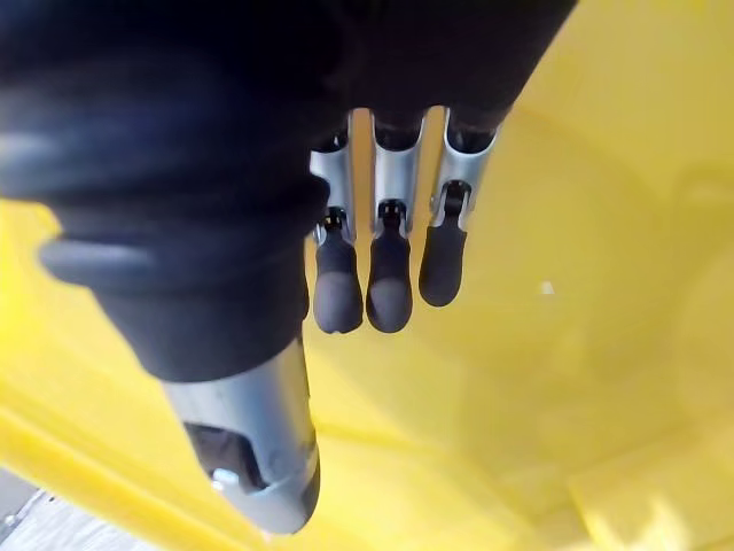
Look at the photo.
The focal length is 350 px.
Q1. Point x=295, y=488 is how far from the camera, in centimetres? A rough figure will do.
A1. 8 centimetres

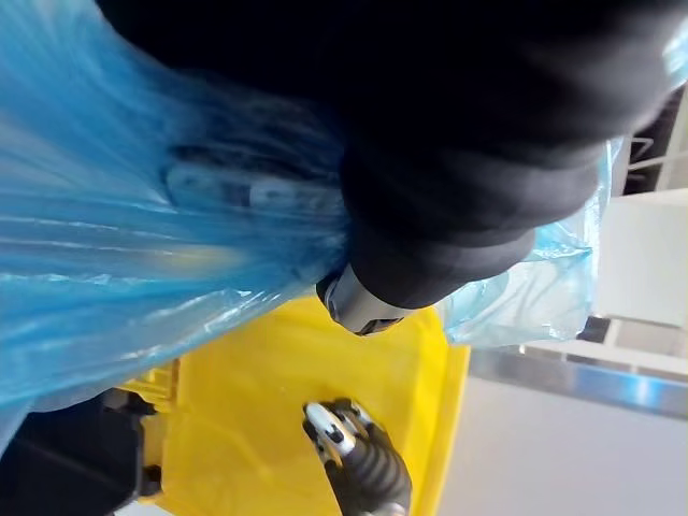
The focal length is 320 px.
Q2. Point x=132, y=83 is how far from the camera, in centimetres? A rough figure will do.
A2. 8 centimetres

